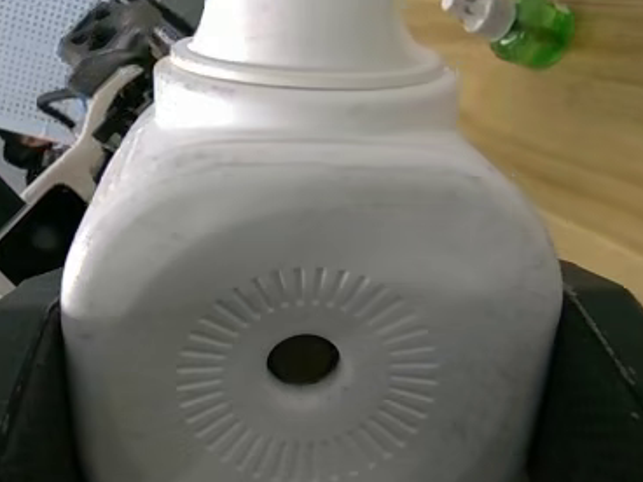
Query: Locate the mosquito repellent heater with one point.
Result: (x=303, y=362)
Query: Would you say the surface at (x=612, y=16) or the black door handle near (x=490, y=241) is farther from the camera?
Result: not in this picture
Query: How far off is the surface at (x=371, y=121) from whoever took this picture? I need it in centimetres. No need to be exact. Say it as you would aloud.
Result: seven centimetres
